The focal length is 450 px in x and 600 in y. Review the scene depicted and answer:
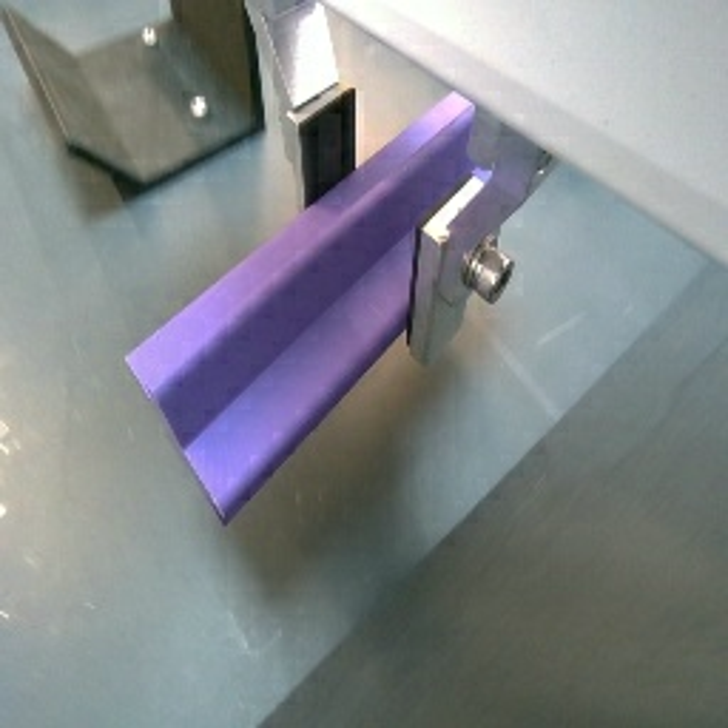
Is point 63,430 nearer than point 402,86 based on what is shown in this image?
Yes

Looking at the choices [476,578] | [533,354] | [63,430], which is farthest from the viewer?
[533,354]

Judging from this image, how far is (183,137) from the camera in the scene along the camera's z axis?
0.841ft

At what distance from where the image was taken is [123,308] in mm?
210

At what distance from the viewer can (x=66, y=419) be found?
184 millimetres

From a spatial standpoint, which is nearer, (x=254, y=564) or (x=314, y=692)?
(x=314, y=692)

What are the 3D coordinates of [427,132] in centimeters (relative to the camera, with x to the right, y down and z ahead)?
(2.4, -5.7, 14.6)

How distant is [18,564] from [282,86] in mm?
156

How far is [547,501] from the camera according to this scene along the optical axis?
148 millimetres

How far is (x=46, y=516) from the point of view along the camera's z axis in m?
0.17

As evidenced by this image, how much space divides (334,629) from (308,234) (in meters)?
0.10

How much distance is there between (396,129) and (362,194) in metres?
0.17

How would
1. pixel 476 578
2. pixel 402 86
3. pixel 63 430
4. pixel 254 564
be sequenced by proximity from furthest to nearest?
pixel 402 86, pixel 63 430, pixel 254 564, pixel 476 578

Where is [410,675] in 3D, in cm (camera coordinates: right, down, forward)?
(1.5, 6.4, 12.0)

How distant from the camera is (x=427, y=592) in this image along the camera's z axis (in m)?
0.14

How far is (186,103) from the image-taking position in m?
0.27

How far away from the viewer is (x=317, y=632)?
0.15 meters

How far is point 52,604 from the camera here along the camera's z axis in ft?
0.50

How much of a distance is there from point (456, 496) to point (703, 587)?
0.09 metres

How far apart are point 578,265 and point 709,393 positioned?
3.72 inches

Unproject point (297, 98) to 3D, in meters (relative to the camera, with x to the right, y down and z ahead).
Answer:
(-0.016, -0.056, 0.124)

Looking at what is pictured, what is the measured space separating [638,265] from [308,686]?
22.1 centimetres

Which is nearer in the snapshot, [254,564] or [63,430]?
[254,564]
